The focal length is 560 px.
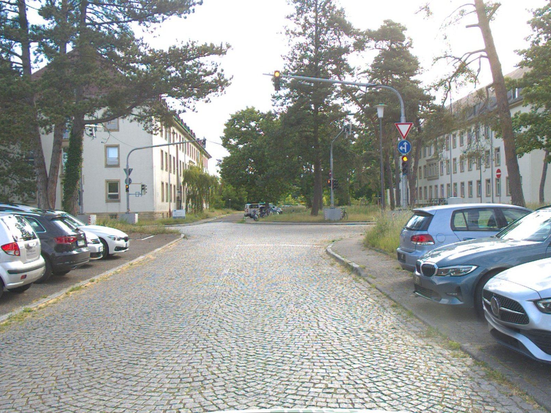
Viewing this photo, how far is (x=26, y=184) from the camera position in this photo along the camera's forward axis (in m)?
53.1

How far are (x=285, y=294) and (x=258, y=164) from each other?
56.7m

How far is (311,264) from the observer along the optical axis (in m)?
14.9

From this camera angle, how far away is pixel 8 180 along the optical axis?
4983 centimetres

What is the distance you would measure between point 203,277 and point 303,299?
366 centimetres

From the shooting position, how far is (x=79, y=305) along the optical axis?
933 centimetres

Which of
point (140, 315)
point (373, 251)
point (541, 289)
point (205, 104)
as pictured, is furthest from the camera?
point (205, 104)

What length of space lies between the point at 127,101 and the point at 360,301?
25855 mm

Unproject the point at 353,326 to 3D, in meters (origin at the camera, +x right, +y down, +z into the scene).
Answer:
(1.00, 1.47, 7.11)

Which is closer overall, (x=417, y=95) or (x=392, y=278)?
(x=392, y=278)

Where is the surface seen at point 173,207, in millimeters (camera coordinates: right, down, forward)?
(-12960, 68, 71093)

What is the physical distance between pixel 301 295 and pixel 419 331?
9.07 feet

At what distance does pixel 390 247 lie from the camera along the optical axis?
634 inches

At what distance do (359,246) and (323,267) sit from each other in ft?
19.2

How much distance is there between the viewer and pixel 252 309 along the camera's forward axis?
8.32m

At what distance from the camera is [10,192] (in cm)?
5745

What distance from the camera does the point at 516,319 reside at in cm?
537

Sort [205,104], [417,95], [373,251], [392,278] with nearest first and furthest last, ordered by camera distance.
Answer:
[392,278], [373,251], [205,104], [417,95]

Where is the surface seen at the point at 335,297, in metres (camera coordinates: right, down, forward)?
(1.03, 1.47, 9.43)

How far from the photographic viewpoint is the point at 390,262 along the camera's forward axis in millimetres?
13716

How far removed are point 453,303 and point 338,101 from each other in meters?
49.1

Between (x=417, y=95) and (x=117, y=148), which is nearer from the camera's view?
(x=417, y=95)

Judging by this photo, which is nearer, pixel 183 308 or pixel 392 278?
pixel 183 308
